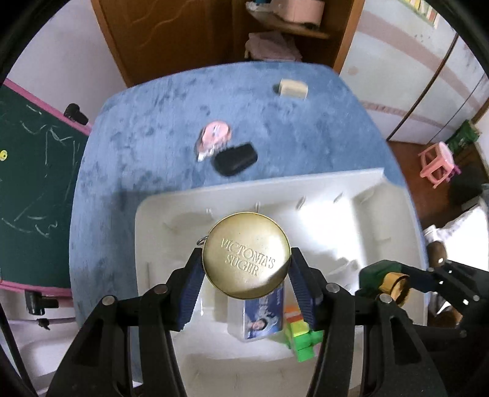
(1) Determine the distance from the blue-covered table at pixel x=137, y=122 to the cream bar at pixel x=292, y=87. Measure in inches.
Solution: 12.6
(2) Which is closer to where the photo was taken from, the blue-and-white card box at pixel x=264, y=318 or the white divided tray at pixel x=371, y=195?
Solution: blue-and-white card box
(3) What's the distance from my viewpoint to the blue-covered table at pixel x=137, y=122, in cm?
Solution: 31.2
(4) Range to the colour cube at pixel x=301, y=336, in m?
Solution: 0.148
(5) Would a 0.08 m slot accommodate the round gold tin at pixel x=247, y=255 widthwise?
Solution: Yes
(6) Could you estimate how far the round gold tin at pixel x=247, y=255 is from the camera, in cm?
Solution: 10.1
